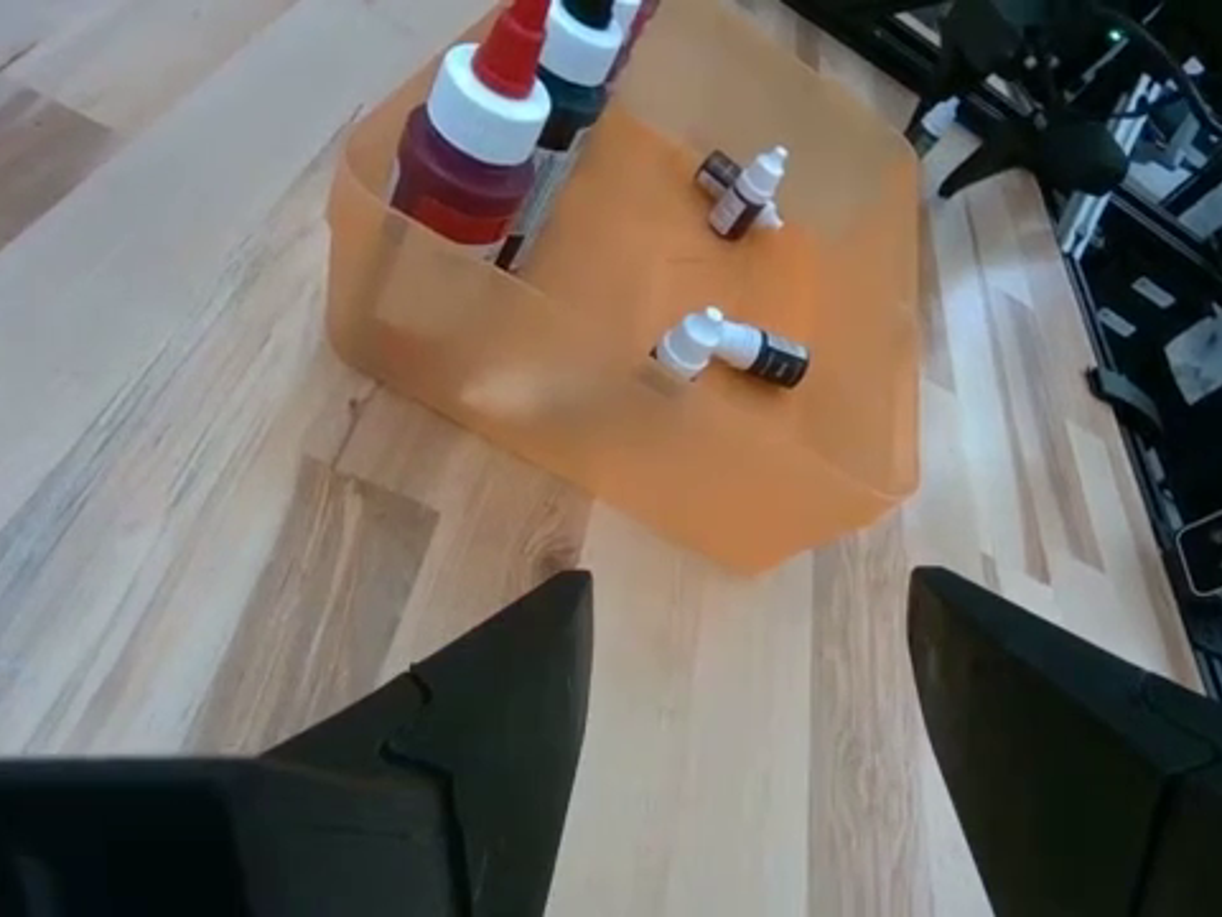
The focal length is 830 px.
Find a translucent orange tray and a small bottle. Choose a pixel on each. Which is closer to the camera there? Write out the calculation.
Translucent orange tray: at (754, 467), depth ≈ 23.9 cm
Small bottle: at (747, 194), depth ≈ 38.2 cm
Depths: 23.9 < 38.2
Closer to the camera: translucent orange tray
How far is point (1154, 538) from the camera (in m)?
0.46
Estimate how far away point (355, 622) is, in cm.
20.9
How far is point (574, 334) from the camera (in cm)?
21.7
